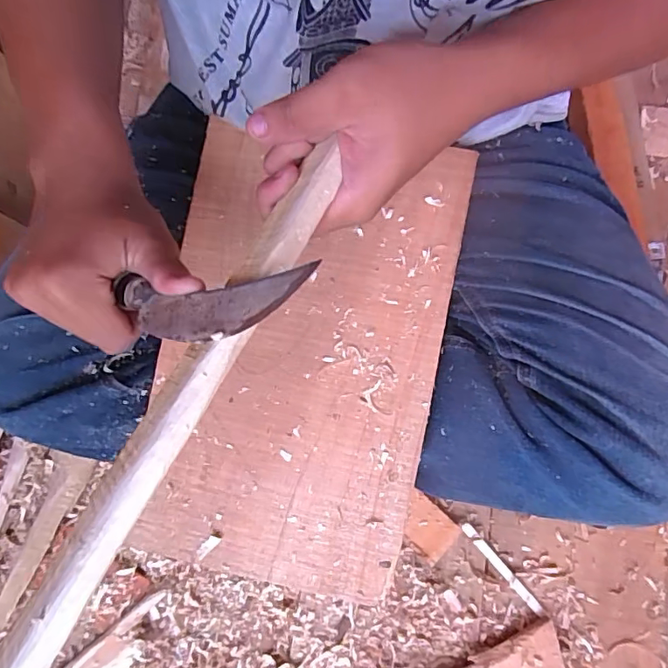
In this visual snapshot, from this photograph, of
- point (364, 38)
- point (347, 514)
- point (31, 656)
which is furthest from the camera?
point (347, 514)

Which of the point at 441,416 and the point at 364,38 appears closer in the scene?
the point at 364,38

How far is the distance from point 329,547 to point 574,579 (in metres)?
0.296

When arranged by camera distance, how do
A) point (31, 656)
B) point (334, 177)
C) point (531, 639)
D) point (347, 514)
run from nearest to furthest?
point (31, 656) < point (334, 177) < point (347, 514) < point (531, 639)

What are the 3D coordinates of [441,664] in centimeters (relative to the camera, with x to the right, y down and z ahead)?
(10.1, 31.2, 48.7)

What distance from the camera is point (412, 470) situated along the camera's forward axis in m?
0.353

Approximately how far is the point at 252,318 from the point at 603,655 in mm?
506

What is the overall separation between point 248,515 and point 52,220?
0.228 metres

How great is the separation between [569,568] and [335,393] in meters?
0.332

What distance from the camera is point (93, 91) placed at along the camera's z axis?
302 millimetres

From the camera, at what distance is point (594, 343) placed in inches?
12.88

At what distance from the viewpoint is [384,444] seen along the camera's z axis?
0.357m

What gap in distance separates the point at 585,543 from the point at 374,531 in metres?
0.283

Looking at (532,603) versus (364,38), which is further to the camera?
(532,603)

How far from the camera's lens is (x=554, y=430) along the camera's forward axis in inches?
12.58

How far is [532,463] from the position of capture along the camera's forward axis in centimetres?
33.6

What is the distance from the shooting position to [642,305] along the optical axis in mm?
341

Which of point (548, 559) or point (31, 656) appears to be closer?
point (31, 656)

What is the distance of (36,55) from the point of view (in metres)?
0.294

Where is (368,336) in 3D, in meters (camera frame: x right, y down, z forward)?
(0.024, 0.002, 0.363)

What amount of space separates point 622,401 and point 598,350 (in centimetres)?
3.5

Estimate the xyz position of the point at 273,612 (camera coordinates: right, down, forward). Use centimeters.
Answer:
(-6.0, 27.4, 50.6)

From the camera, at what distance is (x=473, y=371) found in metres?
0.358
